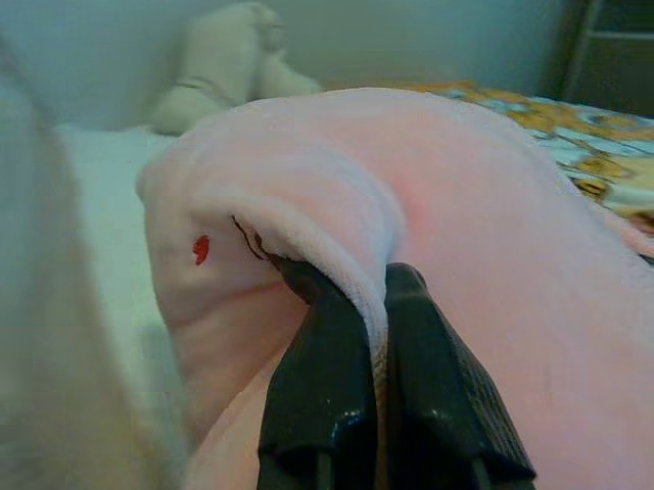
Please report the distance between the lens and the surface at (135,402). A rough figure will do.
387 millimeters
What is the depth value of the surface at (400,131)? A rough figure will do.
142 millimeters
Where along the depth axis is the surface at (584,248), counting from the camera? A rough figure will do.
125 millimeters
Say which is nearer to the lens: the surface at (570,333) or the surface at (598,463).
The surface at (598,463)
